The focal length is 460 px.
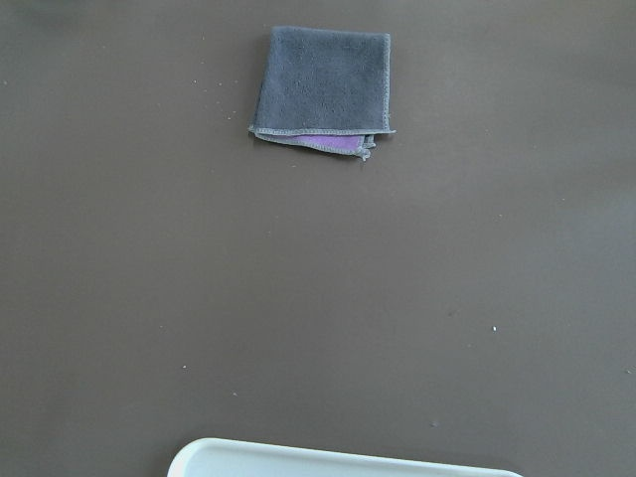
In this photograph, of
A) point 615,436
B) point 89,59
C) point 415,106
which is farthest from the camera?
point 89,59

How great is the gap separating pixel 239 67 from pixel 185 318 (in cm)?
25.9

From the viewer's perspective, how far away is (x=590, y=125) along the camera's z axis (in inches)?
17.07

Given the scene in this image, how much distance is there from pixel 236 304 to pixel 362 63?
263mm

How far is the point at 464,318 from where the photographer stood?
1.328 ft

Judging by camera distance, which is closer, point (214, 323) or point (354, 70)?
point (214, 323)

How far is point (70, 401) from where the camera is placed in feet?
1.362

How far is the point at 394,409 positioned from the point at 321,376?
6.8 centimetres

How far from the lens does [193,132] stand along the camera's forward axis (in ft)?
1.519

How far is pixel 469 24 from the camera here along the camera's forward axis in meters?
0.466

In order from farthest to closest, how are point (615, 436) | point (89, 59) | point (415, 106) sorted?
point (89, 59), point (415, 106), point (615, 436)

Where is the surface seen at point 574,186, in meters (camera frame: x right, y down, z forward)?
(0.235, -0.047, 0.422)

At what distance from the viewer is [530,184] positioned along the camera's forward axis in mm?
426

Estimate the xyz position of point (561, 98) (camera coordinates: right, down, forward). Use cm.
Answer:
(23.4, -13.3, 44.2)

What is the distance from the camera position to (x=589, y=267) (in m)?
0.406

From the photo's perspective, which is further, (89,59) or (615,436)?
(89,59)

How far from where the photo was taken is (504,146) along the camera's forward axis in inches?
17.15

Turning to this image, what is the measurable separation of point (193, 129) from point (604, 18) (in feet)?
1.400

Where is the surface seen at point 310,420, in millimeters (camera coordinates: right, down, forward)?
(-7, 158, 396)

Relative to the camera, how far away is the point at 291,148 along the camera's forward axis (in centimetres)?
45.2

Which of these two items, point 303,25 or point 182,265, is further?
point 303,25

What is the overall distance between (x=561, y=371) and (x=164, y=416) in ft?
1.136

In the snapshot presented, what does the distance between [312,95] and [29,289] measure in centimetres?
33.1
